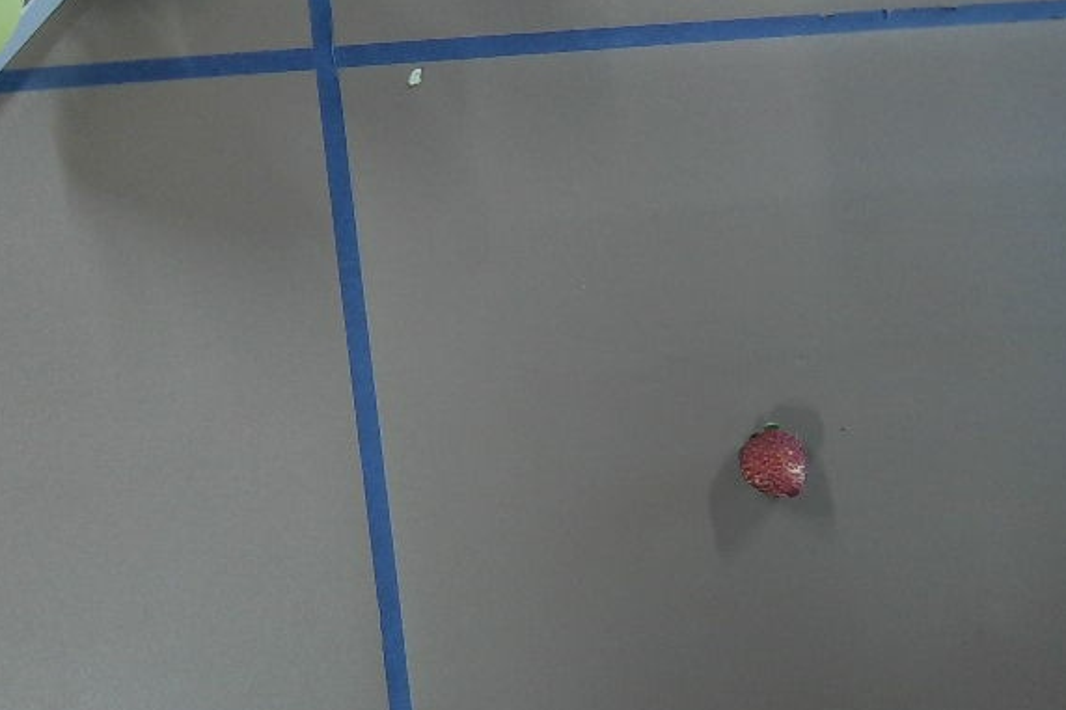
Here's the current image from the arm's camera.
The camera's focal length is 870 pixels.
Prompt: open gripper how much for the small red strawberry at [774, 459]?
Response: approximately 2.9 cm

